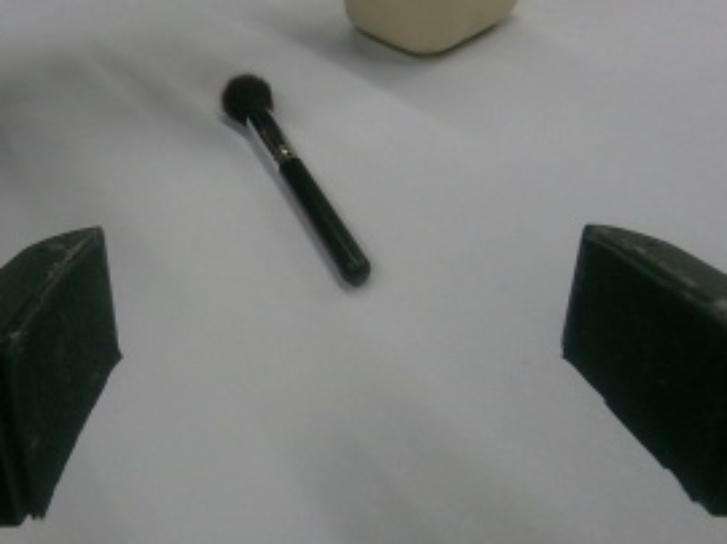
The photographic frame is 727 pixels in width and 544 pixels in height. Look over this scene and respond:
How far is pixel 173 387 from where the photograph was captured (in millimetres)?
198

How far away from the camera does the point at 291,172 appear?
257mm

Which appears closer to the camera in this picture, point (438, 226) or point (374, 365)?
point (374, 365)

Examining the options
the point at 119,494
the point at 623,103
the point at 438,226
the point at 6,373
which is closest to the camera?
the point at 6,373

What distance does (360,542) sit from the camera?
0.16 metres

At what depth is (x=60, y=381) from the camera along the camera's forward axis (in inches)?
3.03

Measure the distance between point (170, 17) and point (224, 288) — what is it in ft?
0.90

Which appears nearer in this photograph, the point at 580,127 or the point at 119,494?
the point at 119,494

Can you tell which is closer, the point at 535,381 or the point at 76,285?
the point at 76,285

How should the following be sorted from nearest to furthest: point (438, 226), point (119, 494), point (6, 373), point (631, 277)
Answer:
point (6, 373) < point (631, 277) < point (119, 494) < point (438, 226)

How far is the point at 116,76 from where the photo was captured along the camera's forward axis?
1.167 ft

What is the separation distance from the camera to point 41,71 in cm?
37.0

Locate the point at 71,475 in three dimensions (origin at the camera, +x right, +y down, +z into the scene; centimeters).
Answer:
(-9.4, 6.6, 17.8)

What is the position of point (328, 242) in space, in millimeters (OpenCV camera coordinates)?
(-14, -12, 229)

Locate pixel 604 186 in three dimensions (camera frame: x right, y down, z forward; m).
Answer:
(0.097, -0.035, 0.247)

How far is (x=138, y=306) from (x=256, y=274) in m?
0.05

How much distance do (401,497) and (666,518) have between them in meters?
0.07

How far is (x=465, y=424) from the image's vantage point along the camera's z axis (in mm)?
180

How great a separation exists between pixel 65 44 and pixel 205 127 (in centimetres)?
17.8

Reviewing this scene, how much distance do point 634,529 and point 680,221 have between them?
0.12m

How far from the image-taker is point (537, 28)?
0.34m

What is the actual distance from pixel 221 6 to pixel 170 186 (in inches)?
7.85

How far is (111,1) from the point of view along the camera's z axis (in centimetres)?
43.7
